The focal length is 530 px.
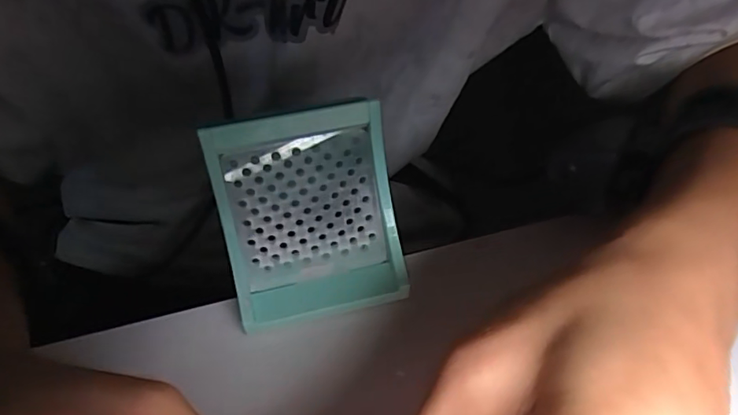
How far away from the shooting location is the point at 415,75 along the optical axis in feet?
1.164

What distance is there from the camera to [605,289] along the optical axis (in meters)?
0.141

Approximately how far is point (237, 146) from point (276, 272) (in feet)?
0.196

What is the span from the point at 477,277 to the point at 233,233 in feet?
0.376

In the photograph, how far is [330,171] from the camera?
0.237m

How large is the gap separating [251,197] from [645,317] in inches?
6.28

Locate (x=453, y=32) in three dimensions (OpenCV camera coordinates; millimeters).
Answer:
(52, -107, 323)

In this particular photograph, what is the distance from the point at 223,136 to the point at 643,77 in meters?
0.264

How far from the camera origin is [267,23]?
1.044 ft

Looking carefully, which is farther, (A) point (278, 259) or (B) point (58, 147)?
(B) point (58, 147)

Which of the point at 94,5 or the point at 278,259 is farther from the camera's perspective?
the point at 94,5

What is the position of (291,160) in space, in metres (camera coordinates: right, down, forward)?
(-0.034, -0.021, 0.233)

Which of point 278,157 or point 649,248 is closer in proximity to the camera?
point 649,248

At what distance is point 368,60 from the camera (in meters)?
0.383

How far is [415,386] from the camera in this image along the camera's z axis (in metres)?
0.227

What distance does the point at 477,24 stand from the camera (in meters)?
0.312

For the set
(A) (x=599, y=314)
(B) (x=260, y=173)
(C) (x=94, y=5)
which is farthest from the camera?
(C) (x=94, y=5)

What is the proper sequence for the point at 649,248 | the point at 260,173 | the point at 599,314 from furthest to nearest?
the point at 260,173, the point at 649,248, the point at 599,314

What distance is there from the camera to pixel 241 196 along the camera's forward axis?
0.757 feet

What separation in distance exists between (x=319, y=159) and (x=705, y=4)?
0.735 feet

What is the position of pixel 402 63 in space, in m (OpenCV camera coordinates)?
(0.023, -0.099, 0.365)

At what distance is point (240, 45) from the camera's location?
0.329 metres

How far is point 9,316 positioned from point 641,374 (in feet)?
0.746
